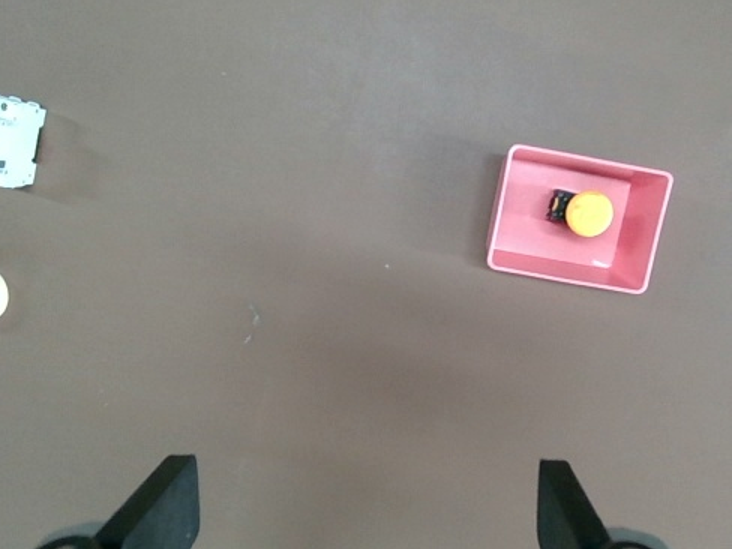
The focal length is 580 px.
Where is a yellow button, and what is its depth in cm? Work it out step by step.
Position in the image: (590, 212)
Edges: (566, 213), (612, 213)
Apparent size = 612 - 566 = 46 px
Real size ≈ 3.9 cm
Depth = focal length × real size / apparent size = 580 × 3.9 / 46 = 49.2 cm
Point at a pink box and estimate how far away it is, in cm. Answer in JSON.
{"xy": [536, 246], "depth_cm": 57.3}
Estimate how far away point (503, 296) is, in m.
0.58
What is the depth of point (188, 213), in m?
0.56
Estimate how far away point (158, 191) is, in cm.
55.9
